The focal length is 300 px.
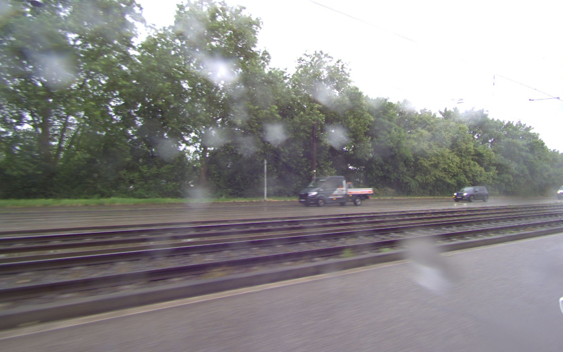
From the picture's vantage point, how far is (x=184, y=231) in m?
9.08

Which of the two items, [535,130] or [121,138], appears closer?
[121,138]

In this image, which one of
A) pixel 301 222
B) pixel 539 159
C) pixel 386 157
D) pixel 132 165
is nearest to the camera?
pixel 301 222

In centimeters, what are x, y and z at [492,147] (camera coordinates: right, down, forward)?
(3365, -442, 4764)

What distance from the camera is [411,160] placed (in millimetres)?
39221

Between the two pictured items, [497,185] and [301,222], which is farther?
[497,185]

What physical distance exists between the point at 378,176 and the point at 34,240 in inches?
1281

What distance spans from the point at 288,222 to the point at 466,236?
18.4 feet

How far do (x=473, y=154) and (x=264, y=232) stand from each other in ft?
152

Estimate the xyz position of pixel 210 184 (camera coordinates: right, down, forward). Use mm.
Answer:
(-6761, 775, 28536)

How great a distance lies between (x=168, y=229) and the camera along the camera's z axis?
898 centimetres

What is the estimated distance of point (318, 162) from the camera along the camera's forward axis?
32.2 m

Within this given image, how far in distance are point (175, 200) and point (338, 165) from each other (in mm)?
20488

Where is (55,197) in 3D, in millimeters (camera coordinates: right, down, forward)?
(-15771, 1475, 21012)

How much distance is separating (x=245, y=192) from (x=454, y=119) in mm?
40030

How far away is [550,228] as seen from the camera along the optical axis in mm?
9587

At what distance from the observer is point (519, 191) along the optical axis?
158ft

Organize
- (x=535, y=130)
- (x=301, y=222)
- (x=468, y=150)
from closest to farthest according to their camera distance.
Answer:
(x=301, y=222), (x=468, y=150), (x=535, y=130)

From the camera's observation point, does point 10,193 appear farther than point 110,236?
Yes

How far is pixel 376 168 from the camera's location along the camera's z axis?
33.7 m

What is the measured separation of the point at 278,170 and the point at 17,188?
69.2 ft

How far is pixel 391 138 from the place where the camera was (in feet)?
107

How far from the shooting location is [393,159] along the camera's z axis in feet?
128
